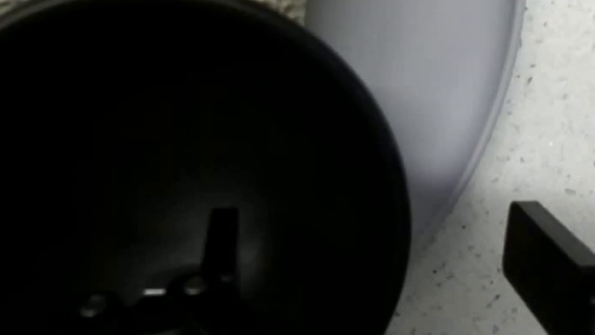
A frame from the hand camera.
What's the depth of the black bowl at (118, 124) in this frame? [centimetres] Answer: 16.7 centimetres.
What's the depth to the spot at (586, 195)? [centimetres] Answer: 23.7 centimetres.
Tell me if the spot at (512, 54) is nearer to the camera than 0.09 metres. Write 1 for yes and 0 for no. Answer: 0
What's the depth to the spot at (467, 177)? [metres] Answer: 0.212 metres.
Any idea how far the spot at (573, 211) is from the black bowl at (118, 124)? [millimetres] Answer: 168 millimetres.
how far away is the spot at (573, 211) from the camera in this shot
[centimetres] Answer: 23.7 centimetres.
